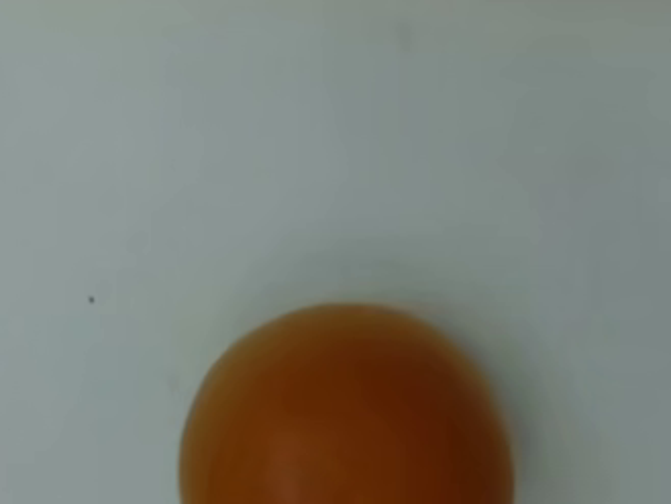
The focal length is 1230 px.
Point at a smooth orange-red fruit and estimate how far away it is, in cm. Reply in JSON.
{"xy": [347, 470], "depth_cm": 22.4}
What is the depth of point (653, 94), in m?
0.258
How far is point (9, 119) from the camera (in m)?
0.264
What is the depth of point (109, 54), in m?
0.260
